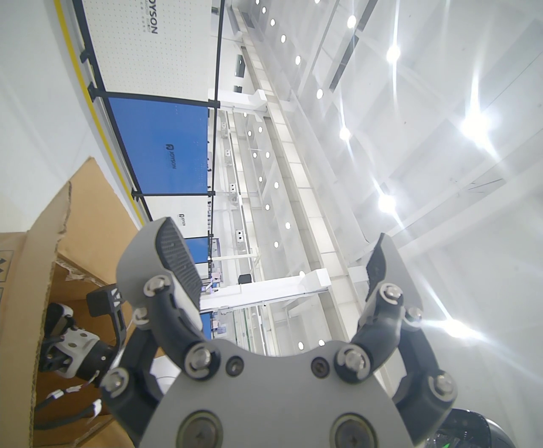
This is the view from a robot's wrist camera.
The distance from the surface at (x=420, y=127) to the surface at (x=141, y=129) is 4.36 m.
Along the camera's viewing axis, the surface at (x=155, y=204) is 3.02 m out.
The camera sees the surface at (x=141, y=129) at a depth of 2.08 m.
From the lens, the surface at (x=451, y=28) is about 2.72 m away.
